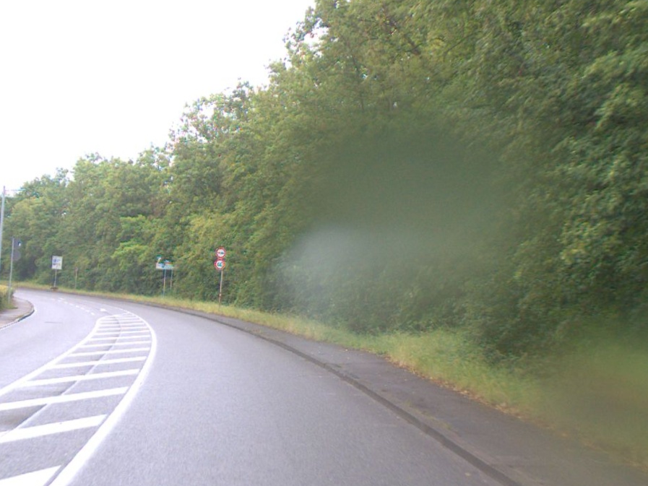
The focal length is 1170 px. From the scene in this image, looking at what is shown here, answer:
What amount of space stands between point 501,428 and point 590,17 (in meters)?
5.23

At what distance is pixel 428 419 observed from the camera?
44.4 feet

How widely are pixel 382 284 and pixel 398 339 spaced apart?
10.5 feet

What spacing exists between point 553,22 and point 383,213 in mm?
12639

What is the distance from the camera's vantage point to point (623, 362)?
18.7 metres

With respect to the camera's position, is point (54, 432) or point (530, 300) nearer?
point (54, 432)

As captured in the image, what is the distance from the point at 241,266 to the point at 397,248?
39.5m

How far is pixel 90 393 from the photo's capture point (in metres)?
17.5

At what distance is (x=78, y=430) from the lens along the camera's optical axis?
12.8 meters

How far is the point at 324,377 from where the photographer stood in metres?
21.5

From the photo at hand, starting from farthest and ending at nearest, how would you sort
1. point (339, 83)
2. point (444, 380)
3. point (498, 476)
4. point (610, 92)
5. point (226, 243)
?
point (226, 243)
point (339, 83)
point (444, 380)
point (610, 92)
point (498, 476)

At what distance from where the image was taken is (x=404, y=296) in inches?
1220

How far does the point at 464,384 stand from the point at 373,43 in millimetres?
27510

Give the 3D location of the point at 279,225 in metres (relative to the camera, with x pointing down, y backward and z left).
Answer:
(-0.78, -55.44, 2.11)

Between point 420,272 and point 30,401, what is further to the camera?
point 420,272

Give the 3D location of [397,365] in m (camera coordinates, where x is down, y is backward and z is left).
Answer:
(2.30, -23.00, -1.45)

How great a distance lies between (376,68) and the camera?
40.4m

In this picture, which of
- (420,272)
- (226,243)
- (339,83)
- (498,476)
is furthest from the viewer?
(226,243)

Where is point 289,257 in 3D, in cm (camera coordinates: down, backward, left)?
(62, -5293, 159)

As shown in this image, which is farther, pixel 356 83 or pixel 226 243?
pixel 226 243

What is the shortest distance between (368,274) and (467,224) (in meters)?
7.65

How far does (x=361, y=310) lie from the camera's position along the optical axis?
37730 mm

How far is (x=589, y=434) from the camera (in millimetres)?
12144
